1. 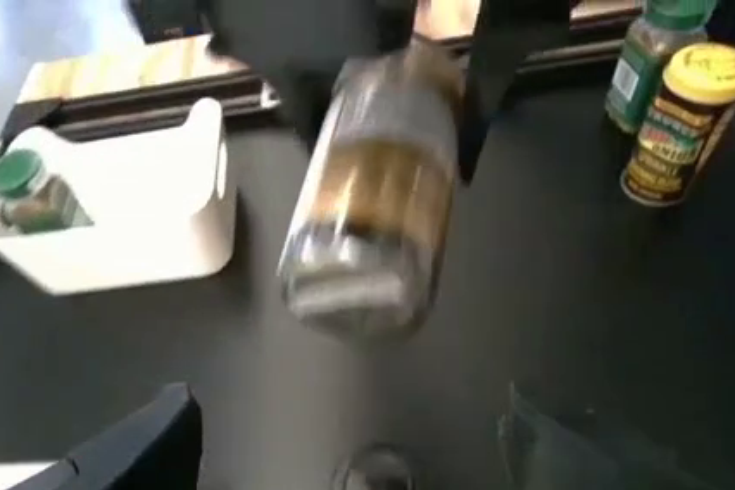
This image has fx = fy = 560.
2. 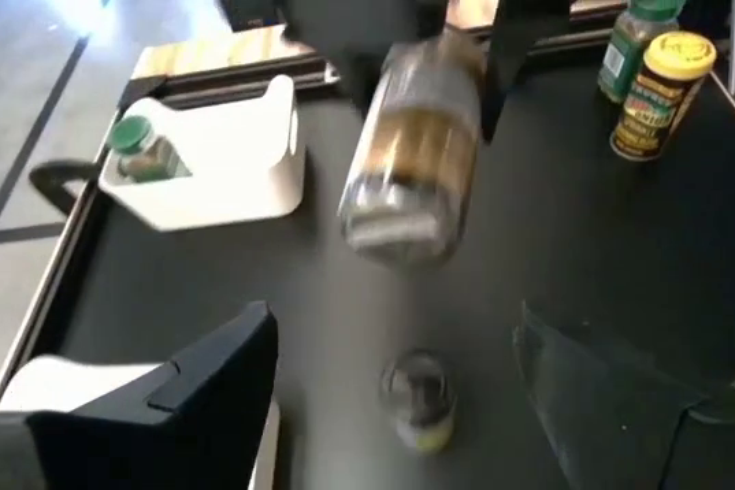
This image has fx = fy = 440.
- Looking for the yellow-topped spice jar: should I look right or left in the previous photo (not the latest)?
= right
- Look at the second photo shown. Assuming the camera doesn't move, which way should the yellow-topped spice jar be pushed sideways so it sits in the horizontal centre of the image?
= left
